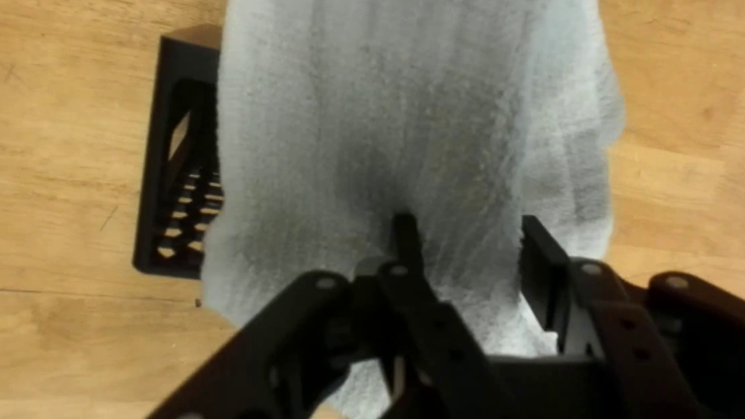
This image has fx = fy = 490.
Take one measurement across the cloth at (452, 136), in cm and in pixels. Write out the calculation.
Real span: about 12.4 cm
Edge pixels: (219, 116), (607, 150)
Span in pixels = sqrt((607 - 219)^2 + (150 - 116)^2) = 389 px
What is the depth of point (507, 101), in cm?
13.4
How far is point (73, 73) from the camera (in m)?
0.260
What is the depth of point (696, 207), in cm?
38.2
